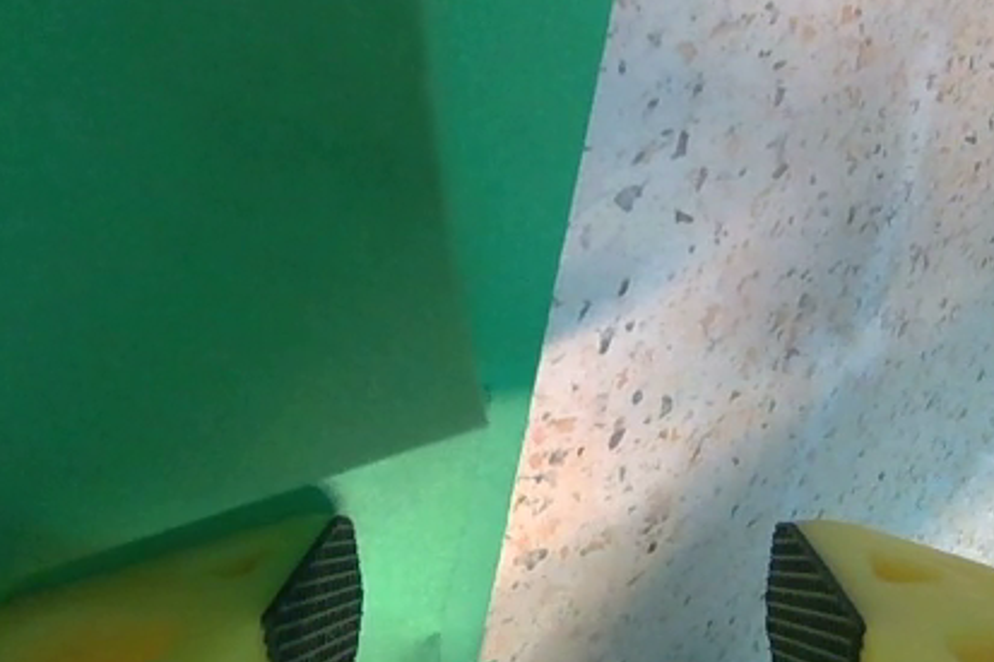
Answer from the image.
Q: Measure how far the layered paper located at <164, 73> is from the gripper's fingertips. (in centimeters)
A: 5.9 centimeters
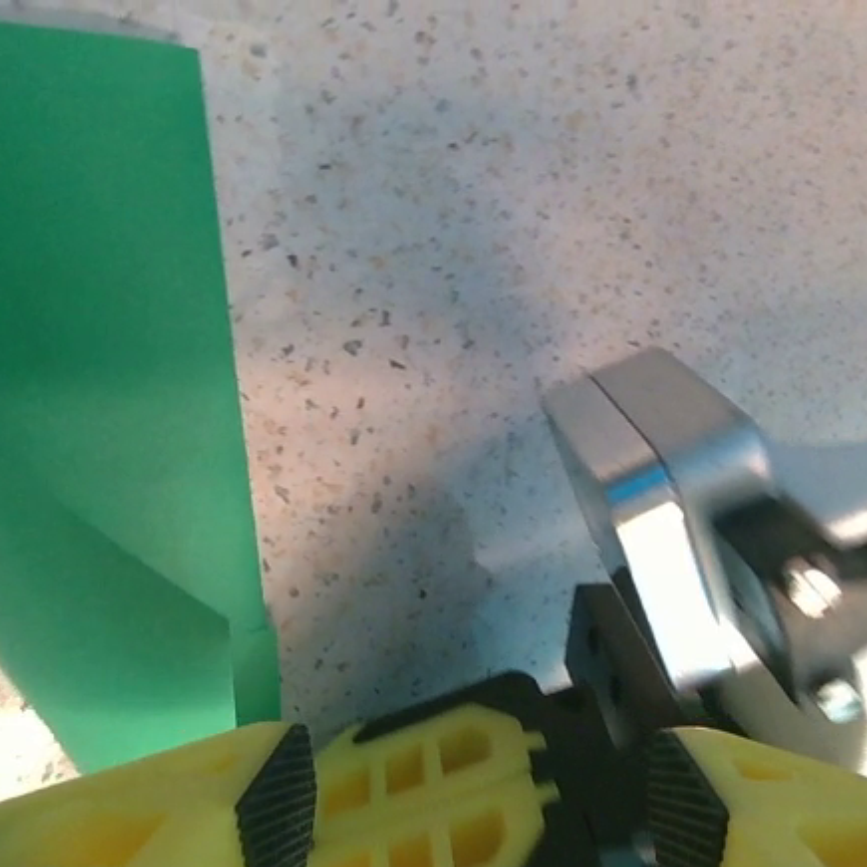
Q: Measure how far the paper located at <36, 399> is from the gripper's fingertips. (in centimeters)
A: 8.6 centimeters
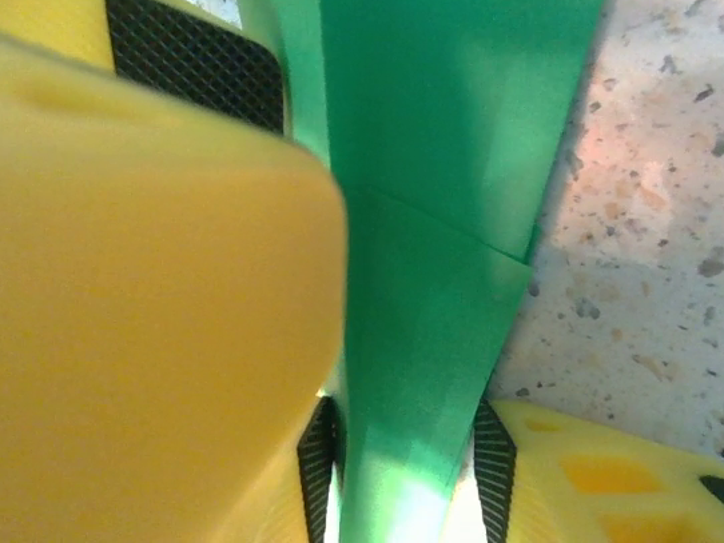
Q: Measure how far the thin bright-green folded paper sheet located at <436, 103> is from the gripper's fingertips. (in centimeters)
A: 5.6 centimeters
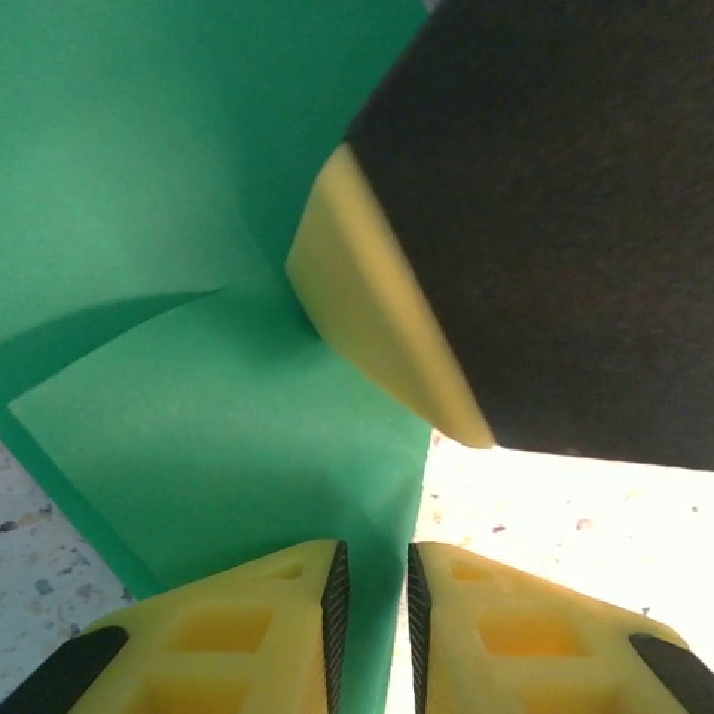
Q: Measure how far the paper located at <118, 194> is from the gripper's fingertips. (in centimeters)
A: 7.0 centimeters
